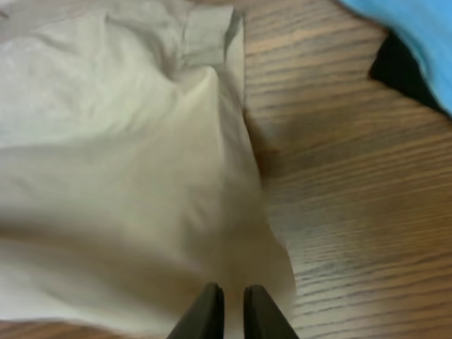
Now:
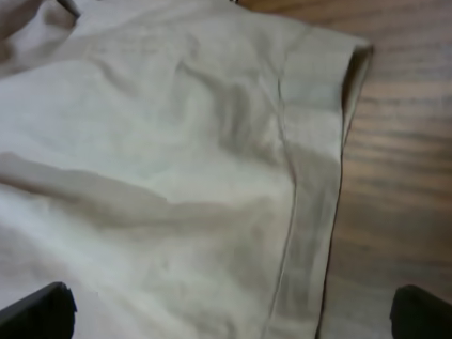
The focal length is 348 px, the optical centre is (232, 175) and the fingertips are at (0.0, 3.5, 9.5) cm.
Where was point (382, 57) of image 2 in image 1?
[249, 25]
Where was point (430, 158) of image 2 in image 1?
[295, 82]
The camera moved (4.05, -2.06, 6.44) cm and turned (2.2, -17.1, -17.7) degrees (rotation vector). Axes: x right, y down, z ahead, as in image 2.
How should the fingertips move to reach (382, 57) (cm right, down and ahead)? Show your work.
Same point in image 1: (249, 25)
Lens distortion: small
Corrected for the turn = (249, 25) rotated by (-2.2, 17.1, 17.7) degrees = (403, 59)
Parallax in x = 403 - 382 = 21 px
Pixels from centre = 403 - 232 = 171 px
Depth = (focal length · move right - pixels from centre · move ahead) / parallax = (348 · 4.05 - 171 · 6.44) / 21 = (1409.4 - 1101.24) / 21 = 308.16 / 21 = 14.7 cm
Right of the camera = (x - centre x) · depth / focal length = (382 - 232) · 14.7 / 348 = 6.3 cm
Down from the camera = (y - centre y) · depth / focal length = (57 - 175) · 14.7 / 348 = -5.0 cm
From the fingertips = (right, down, depth) - fingertips = (6.3, -5.0, 14.7) - (0.0, 3.5, 9.5) = (6.3, -8.5, 5.2) cm
Would closing now pinch that exact spot? no
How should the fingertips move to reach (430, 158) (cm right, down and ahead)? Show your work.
Same point in image 1: (295, 82)
Lens distortion: small
Corrected for the turn = (295, 82) rotated by (-2.2, 17.1, 17.7) degrees = (437, 129)
Parallax in y = 129 - 158 = -29 px
Pixels from centre = 129 - 175 = -46 px
Depth = (focal length · move down - pixels from centre · move ahead) / parallax = (348 · (-2.06) - (-46) · 6.44) / (-29) = (-716.88 - (-296.24)) / (-29) = -420.64 / (-29) = 14.5 cm
Right of the camera = (x - centre x) · depth / focal length = (430 - 232) · 14.5 / 348 = 8.2 cm
Down from the camera = (y - centre y) · depth / focal length = (158 - 175) · 14.5 / 348 = -0.7 cm
From the fingertips = (right, down, depth) - fingertips = (8.2, -0.7, 14.5) - (0.0, 3.5, 9.5) = (8.2, -4.2, 5.0) cm
Would closing now pinch that exact spot? no
